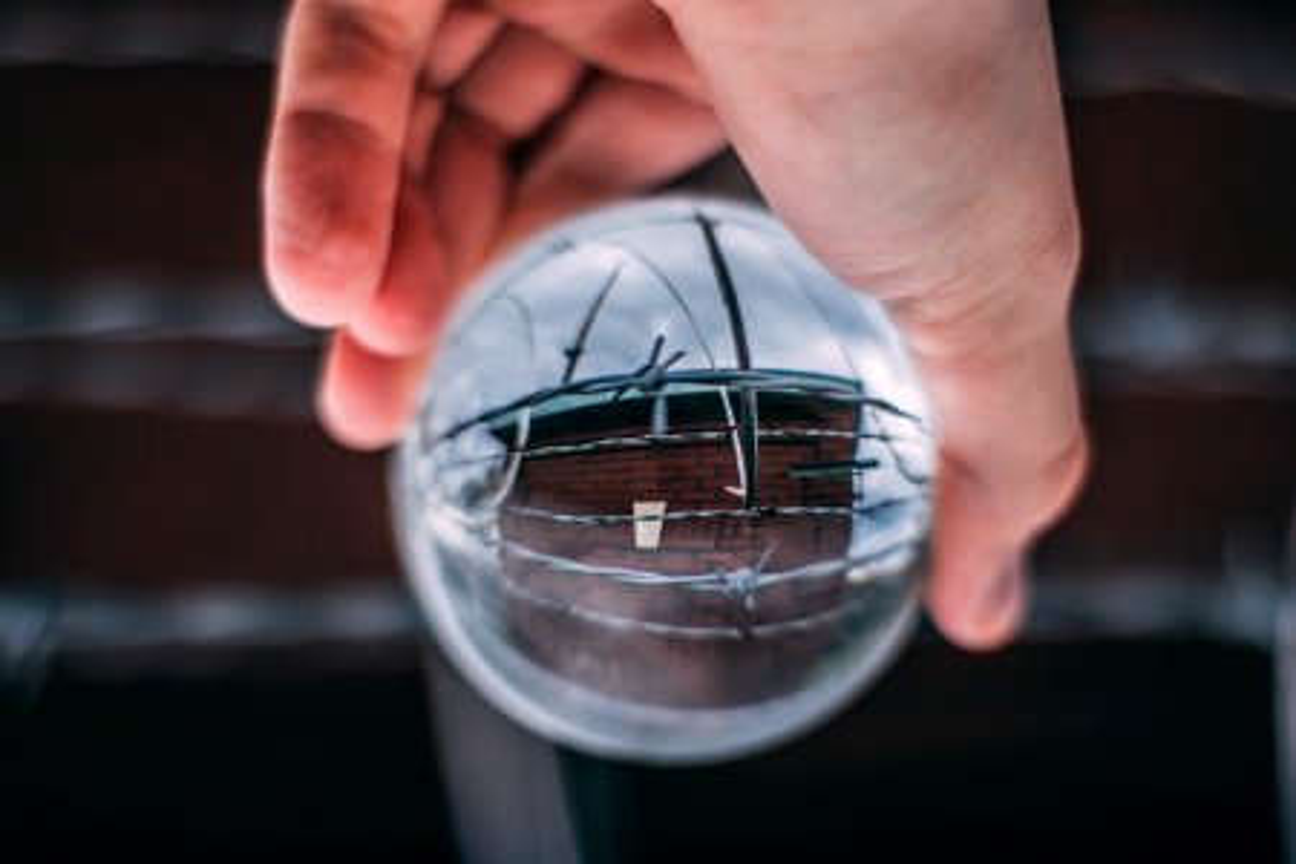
Grasp planning: width of the transparent sphere located at [669, 482] (cm)?
Answer:
~8.0 cm
Can you tell how far the transparent sphere located at [669, 482] is from the camera (cm)?
Answer:
~31.4 cm
